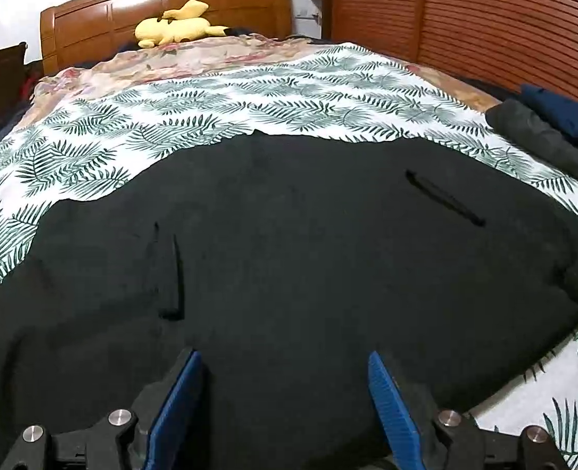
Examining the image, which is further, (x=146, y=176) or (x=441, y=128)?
(x=441, y=128)

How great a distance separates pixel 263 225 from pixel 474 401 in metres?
0.156

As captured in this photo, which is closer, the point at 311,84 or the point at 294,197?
the point at 294,197

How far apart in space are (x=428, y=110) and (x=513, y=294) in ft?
1.614

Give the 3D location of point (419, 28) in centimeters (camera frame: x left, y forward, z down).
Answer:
(-44.4, 87.2, -73.1)

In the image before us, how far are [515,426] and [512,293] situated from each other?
0.076 metres

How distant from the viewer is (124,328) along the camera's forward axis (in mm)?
141

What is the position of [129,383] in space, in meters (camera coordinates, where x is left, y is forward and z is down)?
(0.069, 0.115, 0.062)

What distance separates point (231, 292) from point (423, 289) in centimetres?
10.0

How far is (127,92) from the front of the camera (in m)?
0.666

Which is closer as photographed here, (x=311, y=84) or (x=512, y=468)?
(x=512, y=468)

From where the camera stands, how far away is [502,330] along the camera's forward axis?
134mm

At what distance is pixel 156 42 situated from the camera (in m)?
1.235

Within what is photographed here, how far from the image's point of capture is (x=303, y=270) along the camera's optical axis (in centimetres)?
16.9

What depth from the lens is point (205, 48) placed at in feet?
3.991

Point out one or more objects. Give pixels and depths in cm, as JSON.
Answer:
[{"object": "leaf-print bedsheet", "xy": [96, 146], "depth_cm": 44.0}, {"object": "yellow plush toy", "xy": [176, 27], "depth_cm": 124.9}, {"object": "large black garment", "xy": [272, 260], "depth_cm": 17.6}]

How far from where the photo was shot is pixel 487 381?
11.8 cm

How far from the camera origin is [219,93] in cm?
62.1
